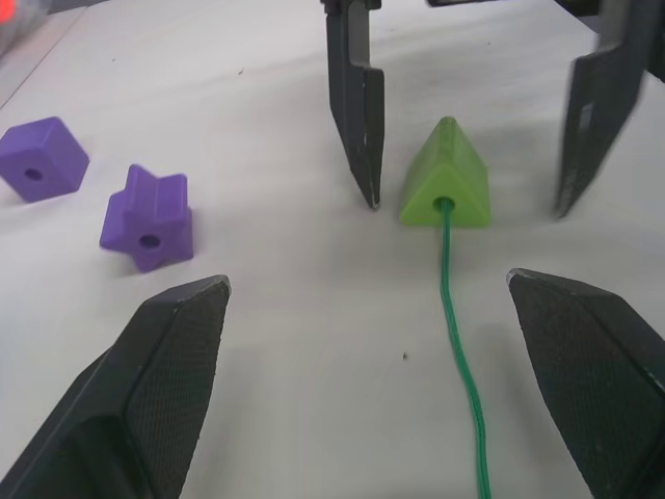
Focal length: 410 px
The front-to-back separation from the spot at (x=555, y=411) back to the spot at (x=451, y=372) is 3cm.
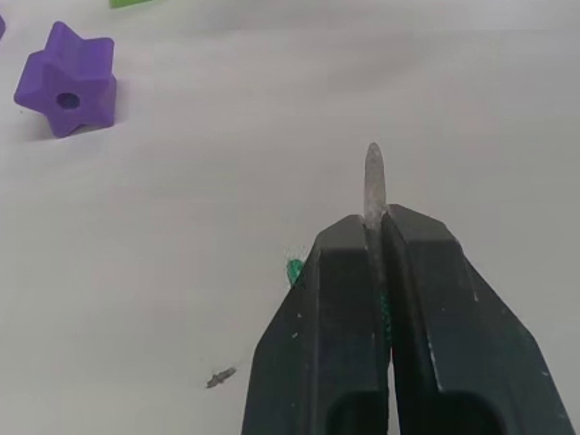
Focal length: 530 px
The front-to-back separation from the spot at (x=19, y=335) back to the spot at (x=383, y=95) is 4cm.
